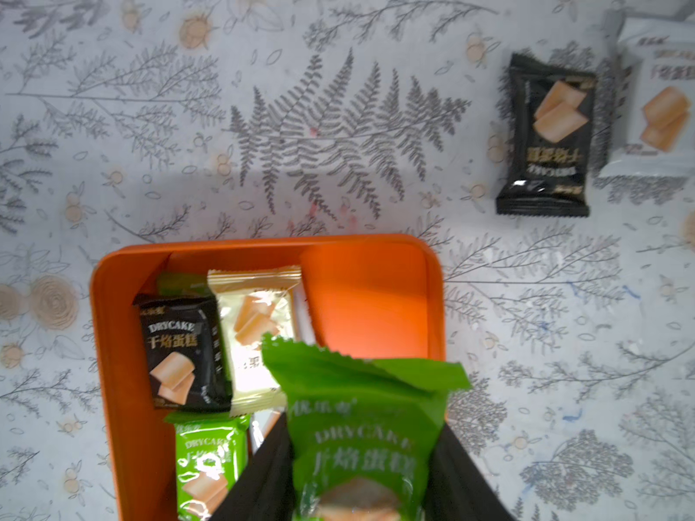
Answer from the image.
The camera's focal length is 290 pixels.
Q1. Report the point-to-point distance between the storage box near (366, 293) and the spot at (264, 305). [centimetres]
A1. 7 centimetres.

Q2. what is distance of the storage box near (366, 293) to the camera
[centimetres]
A2. 20 centimetres.

Q3. Depth of the spot at (264, 305) from the viewer, in centimetres?
A3. 17 centimetres.

Q4. The spot at (577, 410) — depth, in centimetres?
A4. 19 centimetres.

Q5. Find the real distance, not the image one, between the spot at (577, 410) and the spot at (652, 226). [centimetres]
A5. 12 centimetres.

